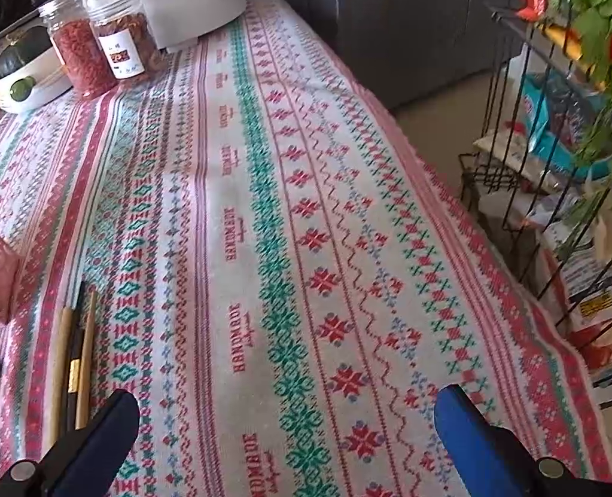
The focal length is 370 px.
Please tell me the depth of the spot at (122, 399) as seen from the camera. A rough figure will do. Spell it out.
Nine centimetres.

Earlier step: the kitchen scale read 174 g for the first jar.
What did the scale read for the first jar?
The scale read 174 g for the first jar.

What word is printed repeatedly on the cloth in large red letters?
Handmade

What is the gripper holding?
Nothing

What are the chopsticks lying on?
The patterned tablecloth

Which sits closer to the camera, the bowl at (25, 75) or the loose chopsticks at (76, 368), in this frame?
The loose chopsticks.

